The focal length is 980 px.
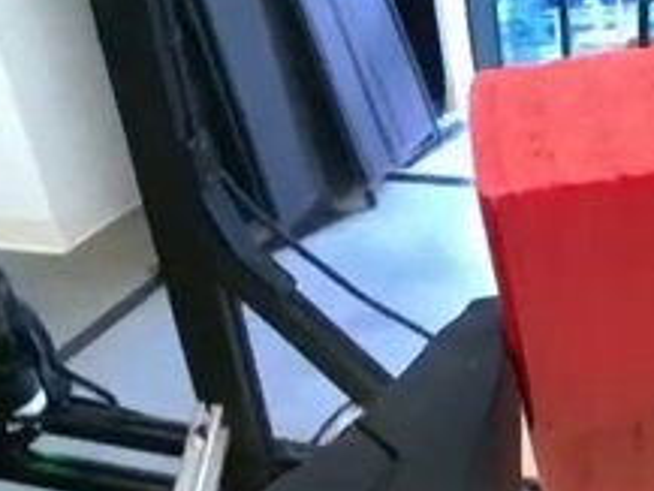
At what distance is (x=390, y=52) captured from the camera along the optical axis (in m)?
3.39

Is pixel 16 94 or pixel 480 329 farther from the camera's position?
pixel 16 94

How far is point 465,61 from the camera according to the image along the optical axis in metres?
3.57

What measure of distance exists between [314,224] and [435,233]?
0.40m

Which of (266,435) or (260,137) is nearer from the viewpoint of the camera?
(266,435)

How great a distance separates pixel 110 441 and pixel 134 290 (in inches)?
88.48

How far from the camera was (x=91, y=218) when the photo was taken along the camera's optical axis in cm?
346.7

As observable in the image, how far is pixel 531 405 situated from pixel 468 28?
11.672ft

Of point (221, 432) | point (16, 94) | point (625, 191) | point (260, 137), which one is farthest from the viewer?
point (16, 94)

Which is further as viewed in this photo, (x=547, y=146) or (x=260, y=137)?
(x=260, y=137)

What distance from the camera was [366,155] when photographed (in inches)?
127.87

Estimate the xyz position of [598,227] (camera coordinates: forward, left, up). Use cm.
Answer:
(7.8, -2.2, 0.1)

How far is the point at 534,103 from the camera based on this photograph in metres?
0.08

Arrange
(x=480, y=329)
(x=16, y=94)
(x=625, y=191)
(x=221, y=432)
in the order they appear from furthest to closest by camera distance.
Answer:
(x=16, y=94) → (x=221, y=432) → (x=480, y=329) → (x=625, y=191)

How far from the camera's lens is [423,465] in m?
0.07

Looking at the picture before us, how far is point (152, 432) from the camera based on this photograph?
2.731ft

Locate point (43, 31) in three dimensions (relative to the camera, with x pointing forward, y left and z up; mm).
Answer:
(3225, 847, 666)

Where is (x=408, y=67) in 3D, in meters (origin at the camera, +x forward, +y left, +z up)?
(3.475, -0.293, 0.633)

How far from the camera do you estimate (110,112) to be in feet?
11.34

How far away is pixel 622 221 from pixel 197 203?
1.794 ft

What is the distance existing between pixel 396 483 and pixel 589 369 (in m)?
0.03

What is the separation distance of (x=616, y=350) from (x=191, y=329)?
587 mm

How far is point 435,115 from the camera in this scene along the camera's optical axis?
3.61 meters
